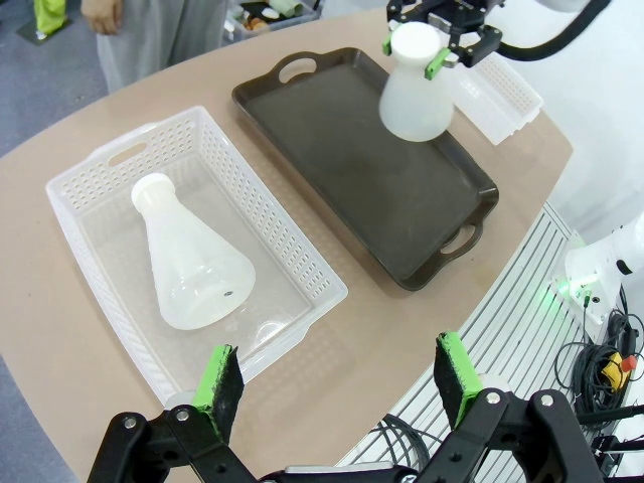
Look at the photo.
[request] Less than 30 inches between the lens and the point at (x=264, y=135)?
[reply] yes
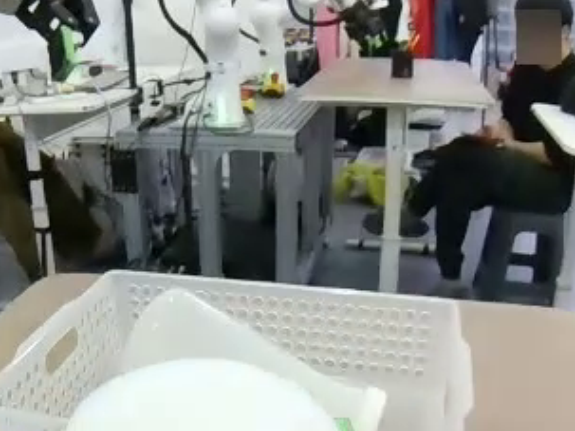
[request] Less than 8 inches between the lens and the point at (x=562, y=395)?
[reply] no
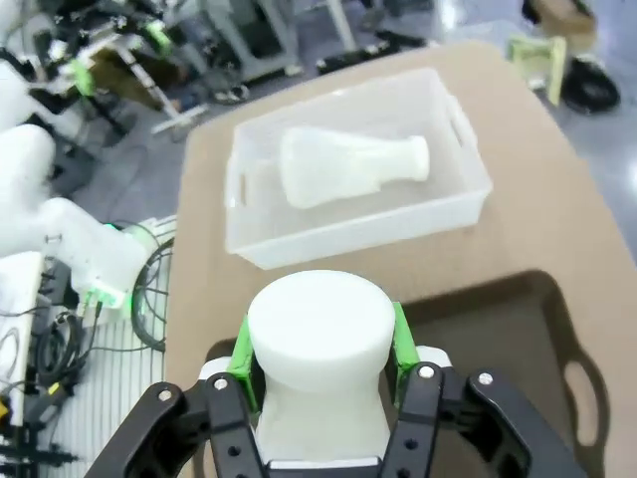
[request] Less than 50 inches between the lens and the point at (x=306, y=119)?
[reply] yes
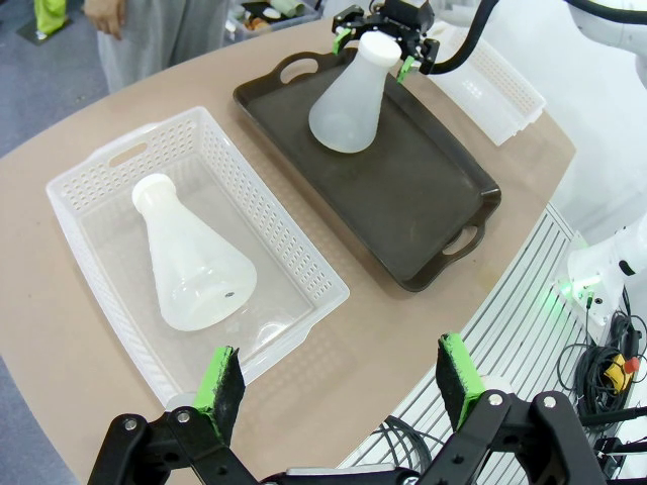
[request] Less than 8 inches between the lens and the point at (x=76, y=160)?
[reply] no
